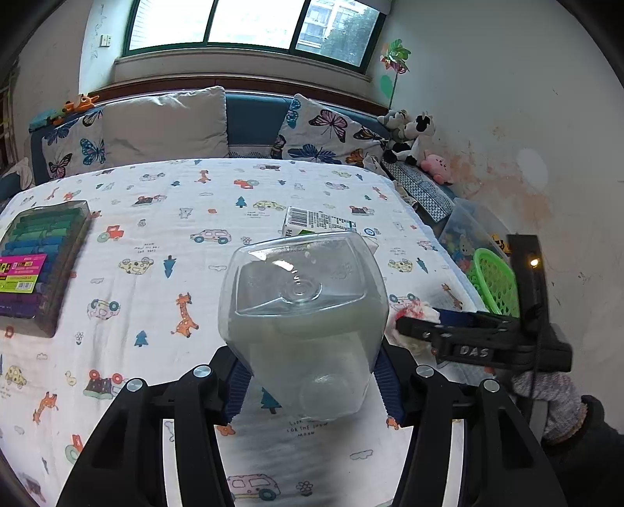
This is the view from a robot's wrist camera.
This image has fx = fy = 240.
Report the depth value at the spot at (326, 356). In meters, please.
0.085
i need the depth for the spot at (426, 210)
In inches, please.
41.5
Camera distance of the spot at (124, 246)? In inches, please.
9.6
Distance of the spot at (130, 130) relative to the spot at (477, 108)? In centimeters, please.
167.1
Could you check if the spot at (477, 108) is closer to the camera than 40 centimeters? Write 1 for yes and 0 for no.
0
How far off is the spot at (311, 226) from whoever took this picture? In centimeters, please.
25.0
